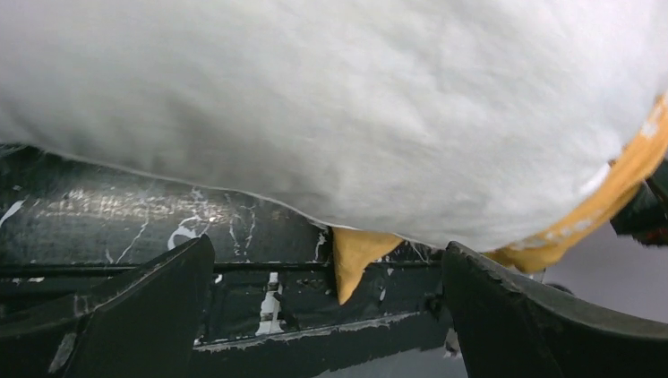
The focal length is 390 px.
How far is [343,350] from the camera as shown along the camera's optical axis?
1.395ft

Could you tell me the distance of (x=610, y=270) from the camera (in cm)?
72.0

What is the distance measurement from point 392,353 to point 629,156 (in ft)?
1.114

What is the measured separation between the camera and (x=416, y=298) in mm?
505

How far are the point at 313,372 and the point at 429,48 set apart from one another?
0.354 metres

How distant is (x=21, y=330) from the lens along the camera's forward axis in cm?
6.2

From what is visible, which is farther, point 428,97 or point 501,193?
point 501,193

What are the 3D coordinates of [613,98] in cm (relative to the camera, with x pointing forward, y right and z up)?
(20.8, 15.1, 4.8)

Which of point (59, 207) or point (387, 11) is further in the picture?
point (59, 207)

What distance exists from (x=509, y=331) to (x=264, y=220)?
255 millimetres

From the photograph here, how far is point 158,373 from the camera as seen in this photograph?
10.3 centimetres

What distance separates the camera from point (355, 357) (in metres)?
0.443

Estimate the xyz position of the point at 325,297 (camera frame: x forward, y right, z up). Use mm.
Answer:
(393, -9, -111)

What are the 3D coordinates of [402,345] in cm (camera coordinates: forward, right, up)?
(50.2, 9.0, -20.5)

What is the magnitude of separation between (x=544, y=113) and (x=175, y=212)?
0.239 metres

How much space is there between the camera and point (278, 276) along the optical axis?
1.145ft

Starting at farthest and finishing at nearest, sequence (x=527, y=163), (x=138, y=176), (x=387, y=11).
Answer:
1. (x=138, y=176)
2. (x=527, y=163)
3. (x=387, y=11)

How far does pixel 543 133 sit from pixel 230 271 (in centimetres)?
24.5

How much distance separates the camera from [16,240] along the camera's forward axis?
0.215 metres

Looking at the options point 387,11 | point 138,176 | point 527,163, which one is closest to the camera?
point 387,11

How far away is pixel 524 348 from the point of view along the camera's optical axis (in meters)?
0.086

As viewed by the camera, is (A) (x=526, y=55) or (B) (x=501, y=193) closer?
(A) (x=526, y=55)

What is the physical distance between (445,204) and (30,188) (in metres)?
0.240
